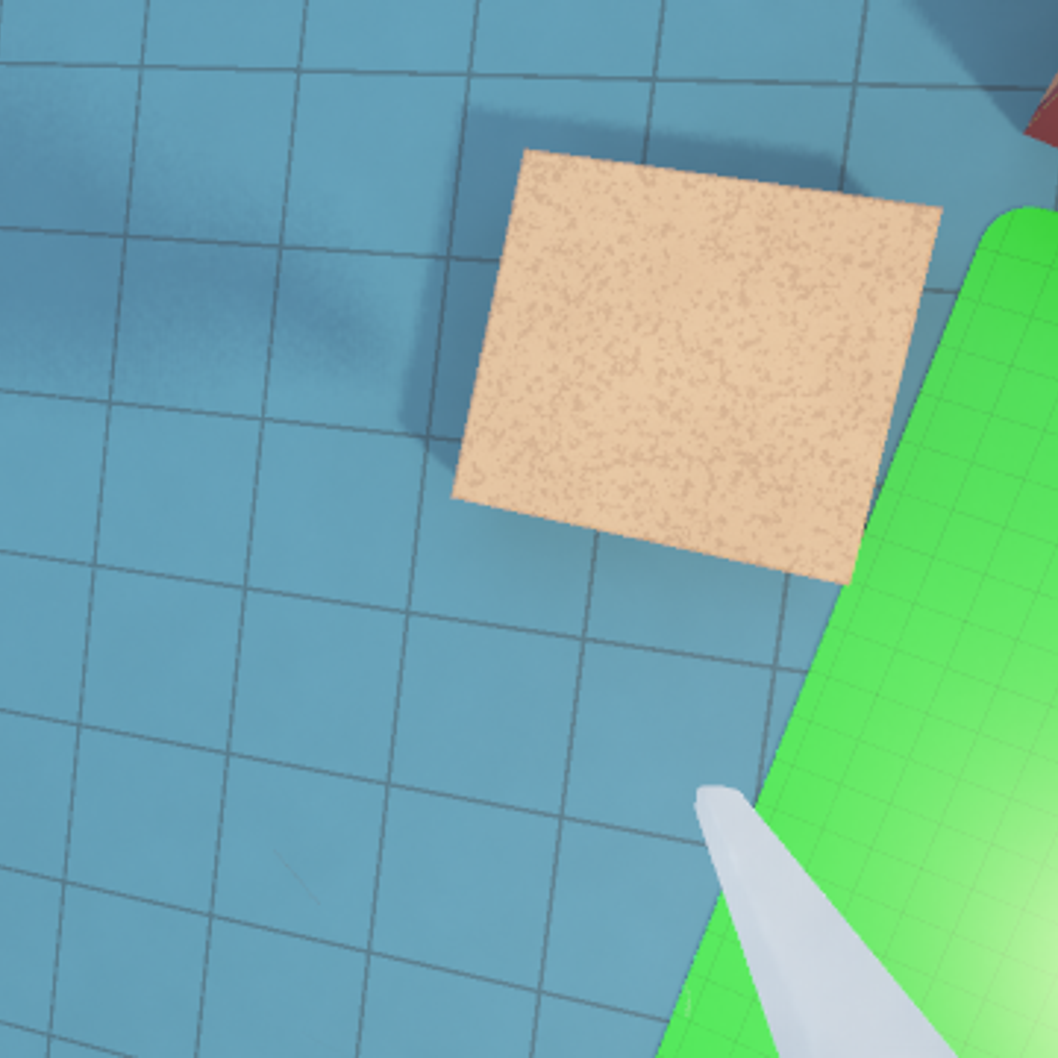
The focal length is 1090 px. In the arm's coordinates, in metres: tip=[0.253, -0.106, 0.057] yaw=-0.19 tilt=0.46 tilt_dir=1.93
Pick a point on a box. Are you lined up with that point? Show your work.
Box: at (695, 360)
Spot straight below the gripper: (500, 650)
Error right in the picture ≈ 0.046 m
Error up in the picture ≈ 0.067 m
Picture right, in the arm's axes = (cos(yaw), sin(yaw)) = (cos(-0.19), sin(-0.19)) = (0.982, -0.189)
Picture up, in the arm's axes = (-sin(yaw), cos(yaw)) = (0.189, 0.982)
Move = error right × picture right + error up × picture up = 0.046 × (0.982, -0.189) + 0.067 × (0.189, 0.982) = (0.058, 0.057) m
Goal = tip + move = (0.253, -0.106) + (0.058, 0.057) = (0.311, -0.049) m
Distance to move = √(0.058² + 0.057²) = 0.081 m
Lined up (within 0.02 m)? 0.081 ≥ 0.02, so no
